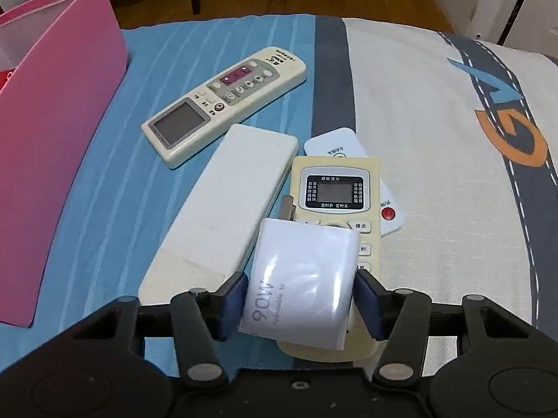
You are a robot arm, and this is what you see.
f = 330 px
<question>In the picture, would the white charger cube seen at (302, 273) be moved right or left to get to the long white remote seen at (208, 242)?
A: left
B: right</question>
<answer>A</answer>
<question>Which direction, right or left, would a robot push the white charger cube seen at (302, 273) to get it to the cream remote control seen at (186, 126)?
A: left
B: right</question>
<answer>A</answer>
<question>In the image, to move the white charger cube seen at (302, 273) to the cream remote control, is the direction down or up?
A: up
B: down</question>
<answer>A</answer>
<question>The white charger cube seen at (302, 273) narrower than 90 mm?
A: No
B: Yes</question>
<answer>B</answer>
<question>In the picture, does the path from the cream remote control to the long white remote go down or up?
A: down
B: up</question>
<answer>A</answer>
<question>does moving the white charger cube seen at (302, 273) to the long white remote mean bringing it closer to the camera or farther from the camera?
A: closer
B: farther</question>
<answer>B</answer>
